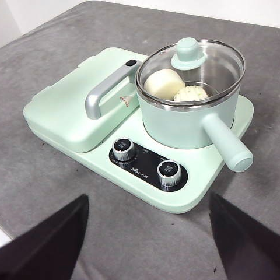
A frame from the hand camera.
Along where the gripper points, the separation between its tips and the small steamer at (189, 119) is 23.8 cm.
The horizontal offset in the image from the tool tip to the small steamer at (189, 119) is 5.7 cm to the right.
